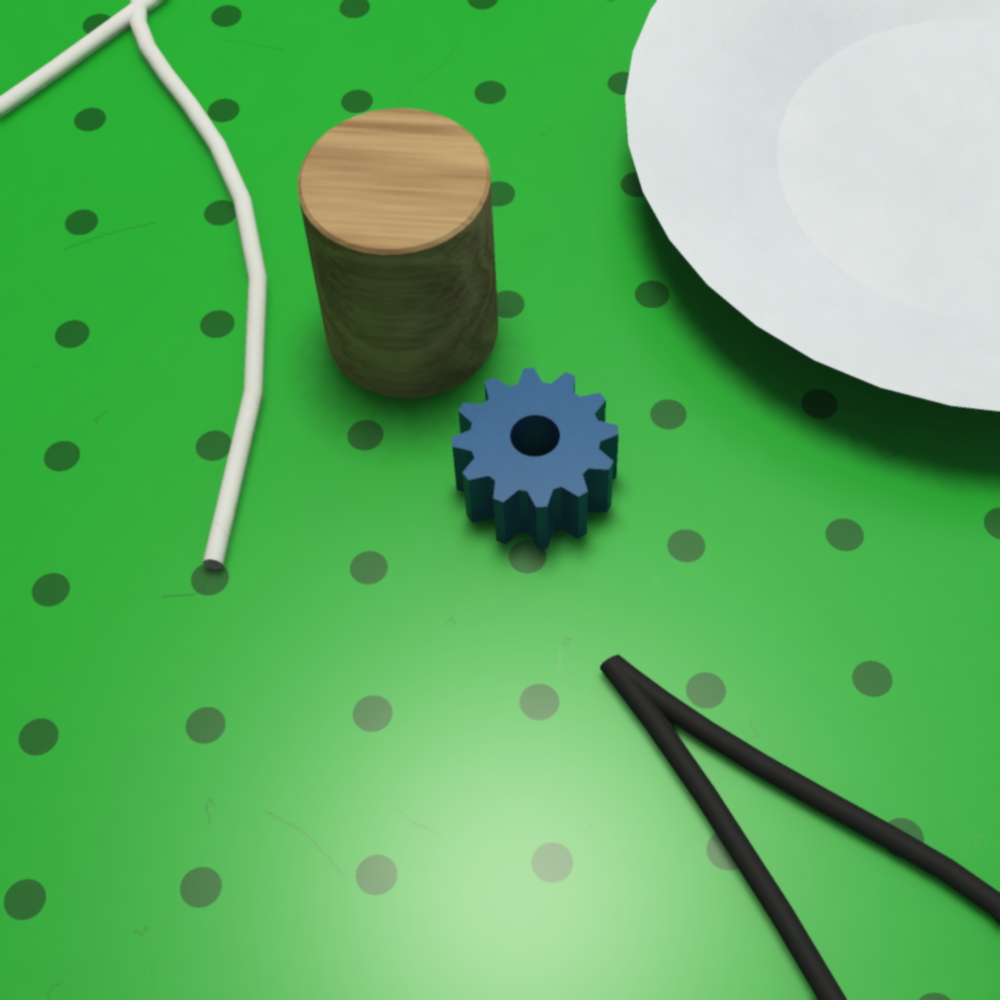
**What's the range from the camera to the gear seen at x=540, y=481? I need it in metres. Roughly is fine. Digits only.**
0.35

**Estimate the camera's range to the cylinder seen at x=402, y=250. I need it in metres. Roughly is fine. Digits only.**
0.34

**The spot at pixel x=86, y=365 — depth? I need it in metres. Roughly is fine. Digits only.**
0.39

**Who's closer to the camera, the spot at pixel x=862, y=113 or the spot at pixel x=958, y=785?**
spot at pixel x=958, y=785

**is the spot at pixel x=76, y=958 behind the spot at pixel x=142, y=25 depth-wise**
No

